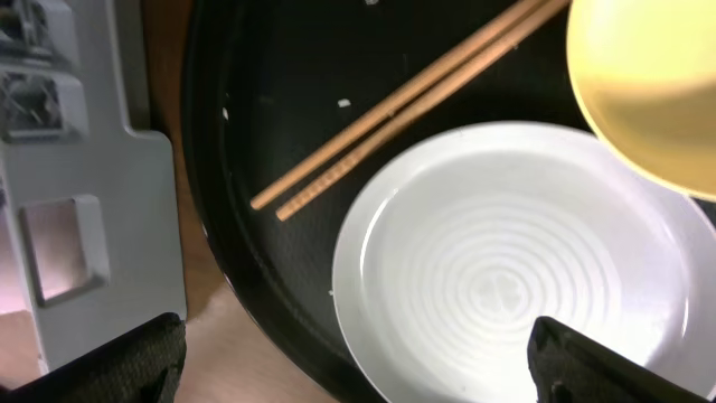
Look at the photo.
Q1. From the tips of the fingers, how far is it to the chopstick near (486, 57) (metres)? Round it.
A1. 0.15 metres

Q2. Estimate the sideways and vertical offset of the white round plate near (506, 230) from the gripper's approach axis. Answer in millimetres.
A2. right 82 millimetres, then down 25 millimetres

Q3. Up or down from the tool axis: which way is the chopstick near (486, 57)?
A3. up

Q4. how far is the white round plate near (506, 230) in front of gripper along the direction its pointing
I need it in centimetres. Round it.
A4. 10 centimetres

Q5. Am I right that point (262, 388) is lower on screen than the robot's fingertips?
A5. yes

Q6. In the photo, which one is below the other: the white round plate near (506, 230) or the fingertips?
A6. the fingertips

